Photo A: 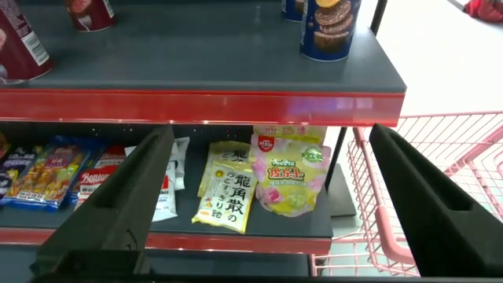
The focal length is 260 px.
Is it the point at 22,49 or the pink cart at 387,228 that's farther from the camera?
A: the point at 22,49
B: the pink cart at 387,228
B
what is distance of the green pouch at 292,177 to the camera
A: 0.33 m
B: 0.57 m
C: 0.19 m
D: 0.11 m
B
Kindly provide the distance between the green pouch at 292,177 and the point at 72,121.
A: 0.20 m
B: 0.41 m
B
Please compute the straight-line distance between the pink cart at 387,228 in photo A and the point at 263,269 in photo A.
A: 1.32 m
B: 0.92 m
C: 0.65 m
C
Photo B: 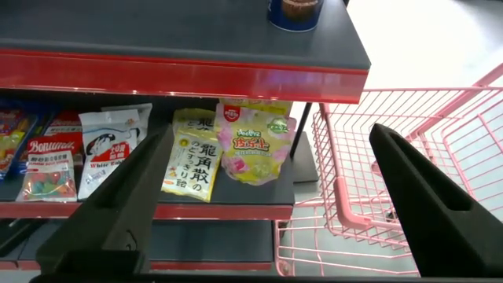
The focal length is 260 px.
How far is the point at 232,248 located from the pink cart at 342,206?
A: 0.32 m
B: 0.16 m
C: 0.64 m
C
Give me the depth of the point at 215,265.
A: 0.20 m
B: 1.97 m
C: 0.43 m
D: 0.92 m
D
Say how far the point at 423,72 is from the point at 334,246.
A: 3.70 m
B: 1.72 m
B
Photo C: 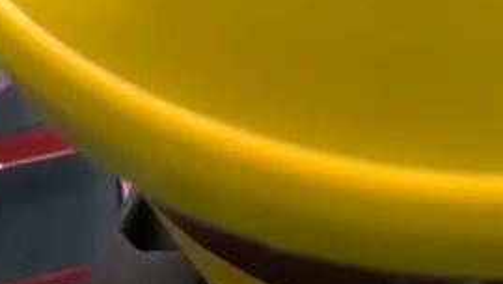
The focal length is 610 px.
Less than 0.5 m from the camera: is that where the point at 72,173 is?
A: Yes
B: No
B
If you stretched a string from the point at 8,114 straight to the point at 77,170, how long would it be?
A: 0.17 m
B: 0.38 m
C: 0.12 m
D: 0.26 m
B
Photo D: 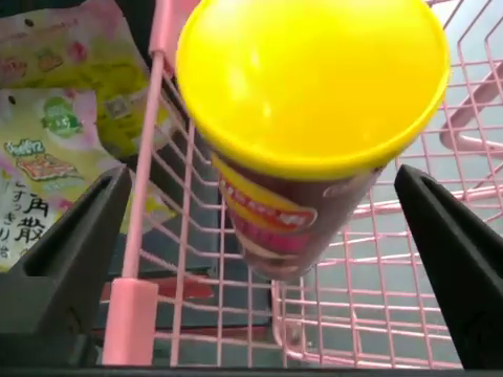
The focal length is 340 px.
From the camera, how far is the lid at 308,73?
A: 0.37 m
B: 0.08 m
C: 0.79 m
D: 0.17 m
B
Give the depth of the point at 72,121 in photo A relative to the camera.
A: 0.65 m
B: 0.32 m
B
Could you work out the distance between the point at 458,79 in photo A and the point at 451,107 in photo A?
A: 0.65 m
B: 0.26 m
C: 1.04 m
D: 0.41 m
D
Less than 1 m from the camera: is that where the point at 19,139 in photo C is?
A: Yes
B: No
A
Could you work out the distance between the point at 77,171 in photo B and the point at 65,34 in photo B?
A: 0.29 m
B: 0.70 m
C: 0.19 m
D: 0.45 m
D
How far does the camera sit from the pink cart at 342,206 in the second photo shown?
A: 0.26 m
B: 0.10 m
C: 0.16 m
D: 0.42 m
D
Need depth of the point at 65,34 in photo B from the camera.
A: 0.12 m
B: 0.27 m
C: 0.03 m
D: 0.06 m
B
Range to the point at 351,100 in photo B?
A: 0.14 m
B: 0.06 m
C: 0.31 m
C
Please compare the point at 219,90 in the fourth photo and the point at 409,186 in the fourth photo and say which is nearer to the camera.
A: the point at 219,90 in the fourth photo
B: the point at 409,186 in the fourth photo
A
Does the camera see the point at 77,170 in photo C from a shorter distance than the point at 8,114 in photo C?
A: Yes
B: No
B
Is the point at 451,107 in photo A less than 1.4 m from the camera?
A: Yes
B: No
B
